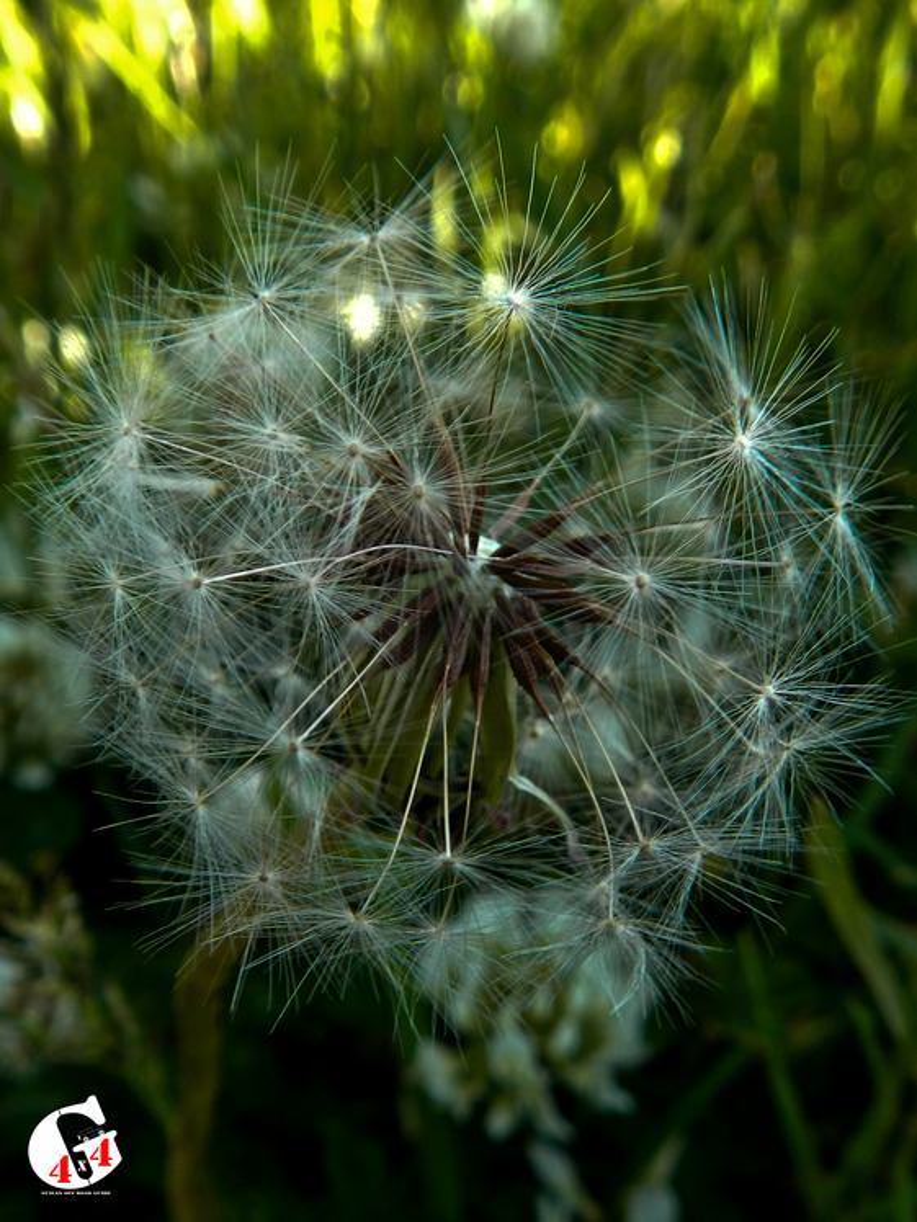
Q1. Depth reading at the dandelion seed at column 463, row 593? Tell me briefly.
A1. Close to 7.8 centimeters.

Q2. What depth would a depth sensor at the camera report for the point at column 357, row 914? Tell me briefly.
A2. 7.9 centimeters.

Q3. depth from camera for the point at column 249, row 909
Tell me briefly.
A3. Close to 8.0 centimeters.

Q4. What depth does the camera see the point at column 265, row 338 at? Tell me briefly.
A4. About 8.8 centimeters from the camera.

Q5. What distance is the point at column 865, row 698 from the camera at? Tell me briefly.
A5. Close to 8.4 centimeters.

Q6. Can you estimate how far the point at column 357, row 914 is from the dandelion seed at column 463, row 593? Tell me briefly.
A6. Approximately 1.6 centimeters.

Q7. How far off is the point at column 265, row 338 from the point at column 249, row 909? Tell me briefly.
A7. Somewhere around 3.0 centimeters.

